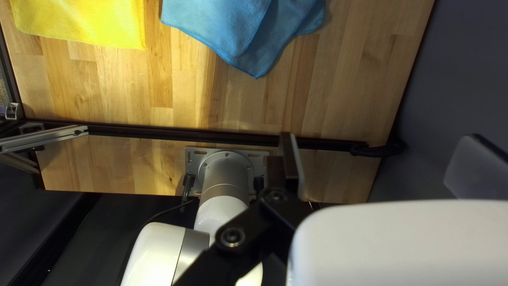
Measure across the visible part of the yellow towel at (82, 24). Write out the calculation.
Real size ≈ 21.2 cm
Edge pixels: (15, 24), (144, 24)
Size in pixels = 144 − 15 = 129 px
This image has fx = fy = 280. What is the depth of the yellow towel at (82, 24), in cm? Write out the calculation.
Depth = focal length × real size / size in pixels = 280 × 21.2 / 129 = 46.0 cm
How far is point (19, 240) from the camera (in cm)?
76.8
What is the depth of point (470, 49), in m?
0.433
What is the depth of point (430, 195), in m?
0.498
